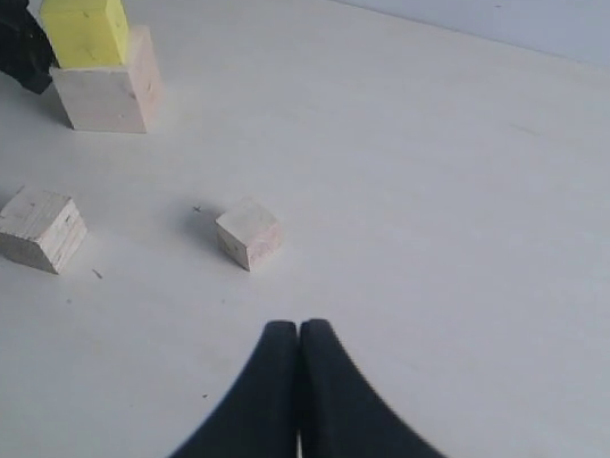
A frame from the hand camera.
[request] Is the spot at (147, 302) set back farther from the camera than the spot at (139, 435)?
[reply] Yes
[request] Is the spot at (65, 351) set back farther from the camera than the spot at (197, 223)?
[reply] No
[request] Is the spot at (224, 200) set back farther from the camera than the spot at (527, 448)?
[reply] Yes
